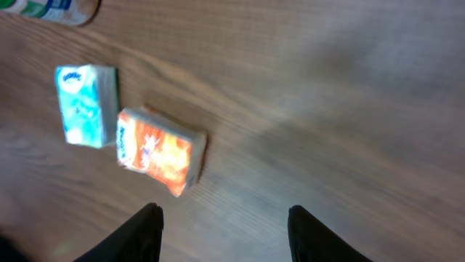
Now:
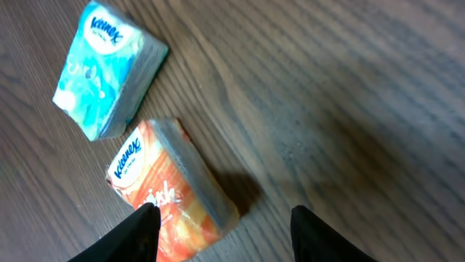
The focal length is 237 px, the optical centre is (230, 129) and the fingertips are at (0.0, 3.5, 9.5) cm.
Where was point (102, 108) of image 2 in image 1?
[95, 123]
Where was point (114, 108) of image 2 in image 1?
[101, 119]
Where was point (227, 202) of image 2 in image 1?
[193, 129]
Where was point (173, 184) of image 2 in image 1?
[150, 134]
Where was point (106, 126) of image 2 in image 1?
[103, 133]
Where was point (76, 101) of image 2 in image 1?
[81, 132]
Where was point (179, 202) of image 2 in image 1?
[159, 142]
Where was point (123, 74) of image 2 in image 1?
[94, 94]
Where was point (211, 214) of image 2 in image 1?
[180, 136]
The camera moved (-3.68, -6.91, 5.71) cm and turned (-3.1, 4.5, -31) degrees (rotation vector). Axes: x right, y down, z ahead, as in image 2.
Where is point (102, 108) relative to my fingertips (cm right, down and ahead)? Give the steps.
Match in image 1: (95, 123)
Lens distortion: small
With the camera's turn undone = (95, 123) rotated by (3.1, -4.5, 31) degrees = (96, 32)
Shift in y = 32 − 108 = -76 px
Pixels from centre = 32 − 129 = -97 px
Depth = (focal length × move down − pixels from centre × move ahead) ÷ shift = (237 × (-6.91) − (-97) × 5.71) ÷ (-76) = (-1637.67 − (-553.87)) ÷ (-76) = -1083.8 ÷ (-76) = 14.3 cm
Right of the camera = (x − centre x) × depth ÷ focal length = (102 − 230) × 14.3 ÷ 237 = -7.7 cm
Down from the camera = (y − centre y) × depth ÷ focal length = (108 − 129) × 14.3 ÷ 237 = -1.3 cm
From the fingertips = (right, down, depth) − fingertips = (-7.7, -1.3, 14.3) − (0.0, 3.5, 9.5) = (-7.7, -4.8, 4.8) cm
Would the fingertips close on that exact spot? no
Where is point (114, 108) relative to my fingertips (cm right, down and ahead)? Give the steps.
Match in image 1: (101, 119)
Lens distortion: small
With the camera's turn undone = (101, 119) rotated by (3.1, -4.5, 31) degrees = (104, 32)
Shift in y = 32 − 108 = -76 px
Pixels from centre = 32 − 129 = -97 px
Depth = (focal length × move down − pixels from centre × move ahead) ÷ shift = (237 × (-6.91) − (-97) × 5.71) ÷ (-76) = (-1637.67 − (-553.87)) ÷ (-76) = -1083.8 ÷ (-76) = 14.3 cm
Right of the camera = (x − centre x) × depth ÷ focal length = (114 − 230) × 14.3 ÷ 237 = -7.0 cm
Down from the camera = (y − centre y) × depth ÷ focal length = (108 − 129) × 14.3 ÷ 237 = -1.3 cm
From the fingertips = (right, down, depth) − fingertips = (-7.0, -1.3, 14.3) − (0.0, 3.5, 9.5) = (-7.0, -4.8, 4.8) cm
Would the fingertips close on that exact spot? no
